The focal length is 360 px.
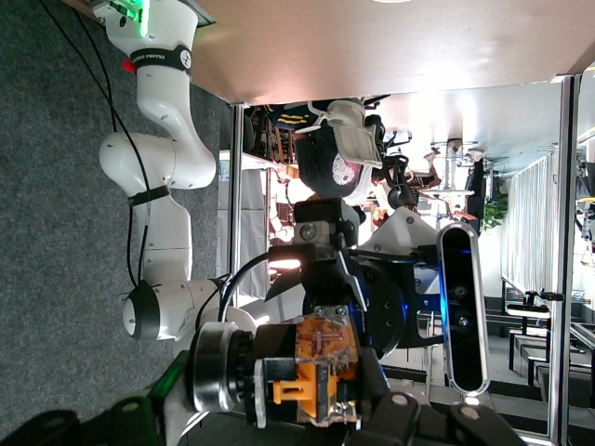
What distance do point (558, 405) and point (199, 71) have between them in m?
1.565

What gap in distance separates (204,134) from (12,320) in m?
0.895

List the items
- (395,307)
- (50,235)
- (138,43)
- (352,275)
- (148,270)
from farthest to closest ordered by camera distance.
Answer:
(50,235)
(138,43)
(148,270)
(395,307)
(352,275)

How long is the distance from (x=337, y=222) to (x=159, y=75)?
25.78 inches

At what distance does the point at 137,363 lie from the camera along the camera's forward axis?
1080 millimetres

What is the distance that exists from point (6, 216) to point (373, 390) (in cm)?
87.9

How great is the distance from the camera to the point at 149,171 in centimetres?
68.5

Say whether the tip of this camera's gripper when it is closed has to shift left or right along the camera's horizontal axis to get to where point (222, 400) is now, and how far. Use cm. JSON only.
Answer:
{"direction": "left", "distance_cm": 1.8}

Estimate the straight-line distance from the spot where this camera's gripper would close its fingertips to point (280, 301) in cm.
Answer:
19.9

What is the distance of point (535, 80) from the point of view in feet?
3.925

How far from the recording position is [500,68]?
1.100 meters

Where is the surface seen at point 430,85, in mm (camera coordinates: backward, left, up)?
(-1255, -456, 497)

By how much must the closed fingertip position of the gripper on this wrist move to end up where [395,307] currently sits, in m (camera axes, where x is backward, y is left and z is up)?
(-0.136, -0.089, -0.005)

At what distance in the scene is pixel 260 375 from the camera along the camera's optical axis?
5.02 inches

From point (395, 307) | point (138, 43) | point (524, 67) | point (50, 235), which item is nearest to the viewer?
point (395, 307)

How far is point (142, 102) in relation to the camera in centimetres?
75.3

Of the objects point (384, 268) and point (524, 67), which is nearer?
point (384, 268)

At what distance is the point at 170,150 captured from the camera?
74.9 cm

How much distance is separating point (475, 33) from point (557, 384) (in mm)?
1079

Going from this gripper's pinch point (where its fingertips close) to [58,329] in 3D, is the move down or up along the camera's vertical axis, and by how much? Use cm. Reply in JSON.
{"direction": "down", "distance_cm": 18.0}

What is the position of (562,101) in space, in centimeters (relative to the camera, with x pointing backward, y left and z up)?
(-119.1, -87.5, 41.7)

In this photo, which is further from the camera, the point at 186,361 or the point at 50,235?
the point at 50,235

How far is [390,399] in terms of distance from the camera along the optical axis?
0.112 m

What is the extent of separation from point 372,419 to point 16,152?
0.918 metres

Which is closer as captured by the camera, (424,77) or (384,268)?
(384,268)

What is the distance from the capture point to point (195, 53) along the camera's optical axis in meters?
1.031

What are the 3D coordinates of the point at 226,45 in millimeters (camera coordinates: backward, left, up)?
(-976, 202, 496)
